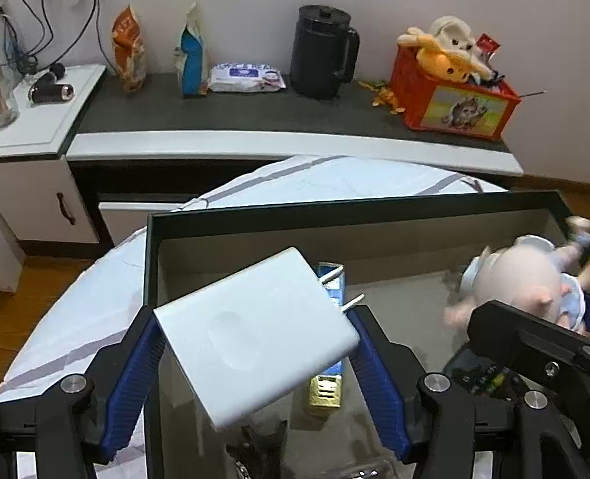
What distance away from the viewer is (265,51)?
2.913 ft

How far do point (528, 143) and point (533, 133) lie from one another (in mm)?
57

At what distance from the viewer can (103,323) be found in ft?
0.575

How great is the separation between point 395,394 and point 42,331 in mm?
193

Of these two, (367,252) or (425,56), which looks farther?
(425,56)

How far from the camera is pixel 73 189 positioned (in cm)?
72.4

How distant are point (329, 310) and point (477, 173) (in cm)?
89.1

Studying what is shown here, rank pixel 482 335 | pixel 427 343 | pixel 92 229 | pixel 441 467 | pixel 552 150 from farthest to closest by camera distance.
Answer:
1. pixel 552 150
2. pixel 92 229
3. pixel 427 343
4. pixel 482 335
5. pixel 441 467

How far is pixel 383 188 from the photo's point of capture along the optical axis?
267 millimetres

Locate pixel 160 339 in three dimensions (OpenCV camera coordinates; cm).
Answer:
(-4.1, 3.2, 10.4)

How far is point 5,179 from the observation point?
655 mm

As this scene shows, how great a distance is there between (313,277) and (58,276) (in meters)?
1.082

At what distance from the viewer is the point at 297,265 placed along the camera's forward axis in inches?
4.33

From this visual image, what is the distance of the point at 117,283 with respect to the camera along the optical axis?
0.192 meters

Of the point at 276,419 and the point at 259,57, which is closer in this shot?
the point at 276,419

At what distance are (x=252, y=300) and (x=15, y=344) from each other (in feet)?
3.449

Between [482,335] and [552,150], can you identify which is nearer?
[482,335]

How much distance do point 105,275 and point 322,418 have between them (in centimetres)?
14.8

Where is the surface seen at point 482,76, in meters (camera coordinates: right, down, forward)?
(0.476, -0.388, 0.735)

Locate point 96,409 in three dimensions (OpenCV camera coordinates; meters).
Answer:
(-0.043, 0.039, 0.065)

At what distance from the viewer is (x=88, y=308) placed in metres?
0.179

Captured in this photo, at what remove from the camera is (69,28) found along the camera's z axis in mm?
708

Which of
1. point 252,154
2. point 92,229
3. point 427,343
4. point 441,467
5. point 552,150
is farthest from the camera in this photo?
point 552,150
